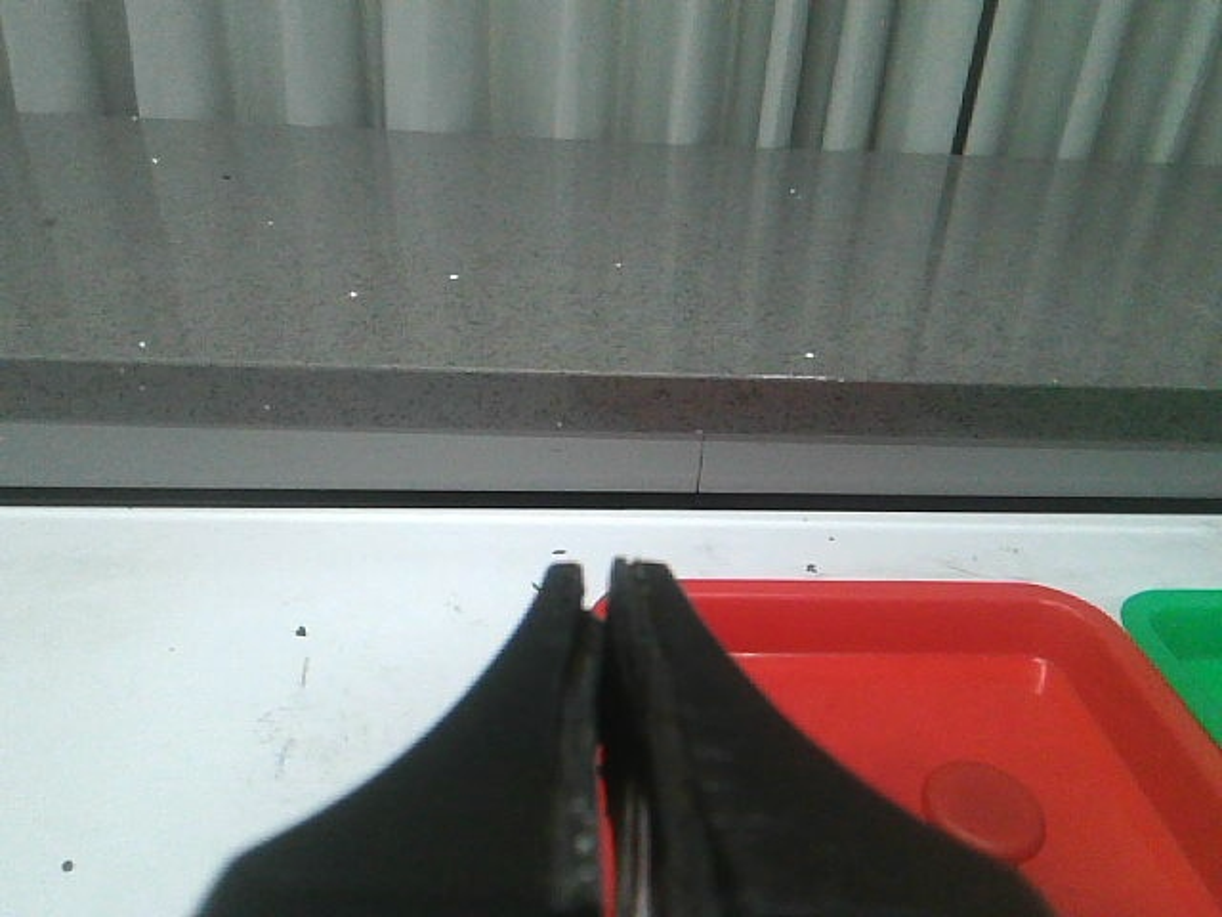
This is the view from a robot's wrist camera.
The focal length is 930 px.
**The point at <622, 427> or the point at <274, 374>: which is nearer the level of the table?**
It's the point at <622, 427>.

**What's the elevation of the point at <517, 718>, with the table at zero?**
Its height is 26.3 centimeters.

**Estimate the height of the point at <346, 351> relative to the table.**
Its height is 9.6 centimeters.

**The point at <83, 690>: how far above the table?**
It's 0.0 centimeters up.

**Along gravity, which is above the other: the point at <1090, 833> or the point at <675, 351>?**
It's the point at <675, 351>.

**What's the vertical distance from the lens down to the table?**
The camera is at 32.4 centimeters.

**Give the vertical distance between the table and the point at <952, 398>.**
Its height is 8.4 centimeters.

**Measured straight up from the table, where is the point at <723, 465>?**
Its height is 3.0 centimeters.

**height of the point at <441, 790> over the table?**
It's 26.7 centimeters up.

